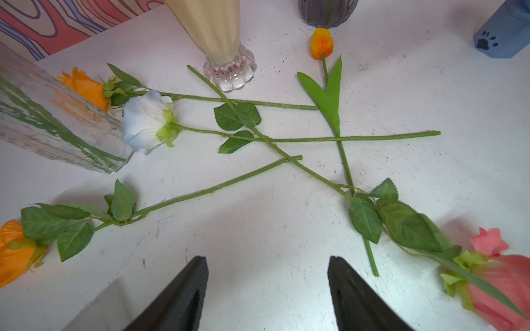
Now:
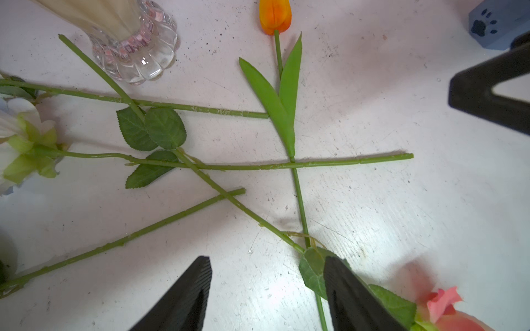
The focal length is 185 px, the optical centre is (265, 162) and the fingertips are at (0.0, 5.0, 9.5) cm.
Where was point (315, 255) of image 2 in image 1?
[362, 200]
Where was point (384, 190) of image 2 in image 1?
[418, 160]
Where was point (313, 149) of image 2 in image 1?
[354, 130]
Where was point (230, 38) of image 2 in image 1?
[290, 63]
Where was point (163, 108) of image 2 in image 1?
[246, 103]
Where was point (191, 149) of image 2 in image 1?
[263, 130]
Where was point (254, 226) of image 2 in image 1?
[309, 184]
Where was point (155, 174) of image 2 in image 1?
[238, 145]
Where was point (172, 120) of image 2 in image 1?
[252, 109]
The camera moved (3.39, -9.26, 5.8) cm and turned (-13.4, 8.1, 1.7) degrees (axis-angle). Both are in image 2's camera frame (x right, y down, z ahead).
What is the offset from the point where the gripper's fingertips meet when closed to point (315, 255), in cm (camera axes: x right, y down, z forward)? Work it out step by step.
Same point in image 1: (362, 200)
Lens distortion: small
Without the rotation = (362, 200) rotated by (13.4, -8.1, -1.7) degrees = (330, 153)
Disparity in y = 153 - 255 = -102 px
Pixels from centre = 153 - 162 = -9 px
Depth = (focal length * move down - pixels from centre * move ahead) / disparity = (185 * (-9.26) - (-9) * 5.8) / (-102) = (-1713.1 - (-52.2)) / (-102) = -1660.9 / (-102) = 16.3 cm
Right of the camera ≈ 4.4 cm
Down from the camera ≈ 7.7 cm
Offset = (right, down, depth) - fingertips = (4.4, 7.7, 16.3) - (0.0, 5.0, 9.5) = (4.4, 2.7, 6.8) cm
If I closed now, would that point be between the fingertips? no
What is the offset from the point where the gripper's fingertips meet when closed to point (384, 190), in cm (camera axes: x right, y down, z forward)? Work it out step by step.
Same point in image 1: (418, 160)
Lens distortion: small
Without the rotation = (418, 160) rotated by (13.4, -8.1, -1.7) degrees = (381, 114)
Disparity in y = 114 - 190 = -76 px
Pixels from centre = 114 - 162 = -48 px
Depth = (focal length * move down - pixels from centre * move ahead) / disparity = (185 * (-9.26) - (-48) * 5.8) / (-76) = (-1713.1 - (-278.4)) / (-76) = -1434.7 / (-76) = 18.9 cm
Right of the camera ≈ 12.1 cm
Down from the camera ≈ 2.6 cm
Offset = (right, down, depth) - fingertips = (12.1, 2.6, 18.9) - (0.0, 5.0, 9.5) = (12.1, -2.4, 9.4) cm
If I closed now, would that point be between the fingertips? no
